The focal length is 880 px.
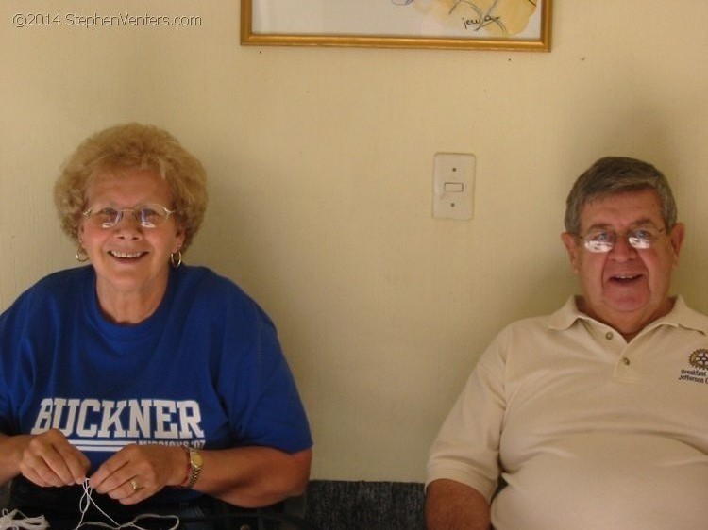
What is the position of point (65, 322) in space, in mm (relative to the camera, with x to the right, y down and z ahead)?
(-546, 108, 1661)

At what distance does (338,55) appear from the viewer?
6.02ft

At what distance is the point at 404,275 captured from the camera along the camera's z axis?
6.23 feet

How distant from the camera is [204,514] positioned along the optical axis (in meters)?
1.59

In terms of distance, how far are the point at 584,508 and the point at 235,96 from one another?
1.07 metres

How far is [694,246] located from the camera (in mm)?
1870

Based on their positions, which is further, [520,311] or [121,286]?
[520,311]

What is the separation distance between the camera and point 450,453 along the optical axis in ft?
5.63

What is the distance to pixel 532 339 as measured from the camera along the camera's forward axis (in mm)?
1751

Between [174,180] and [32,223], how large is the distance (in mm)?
466

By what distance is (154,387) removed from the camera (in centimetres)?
161

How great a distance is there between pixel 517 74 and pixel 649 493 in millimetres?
866

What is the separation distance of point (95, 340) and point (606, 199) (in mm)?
1005

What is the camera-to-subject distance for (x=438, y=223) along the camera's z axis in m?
1.88

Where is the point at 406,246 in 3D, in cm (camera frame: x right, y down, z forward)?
(11, -4, 189)

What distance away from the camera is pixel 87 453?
1.59 metres

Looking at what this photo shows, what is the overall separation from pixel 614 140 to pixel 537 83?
20cm

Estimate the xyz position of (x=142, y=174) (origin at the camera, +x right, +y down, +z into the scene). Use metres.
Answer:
(-0.39, -0.17, 1.63)

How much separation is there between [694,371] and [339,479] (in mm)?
793
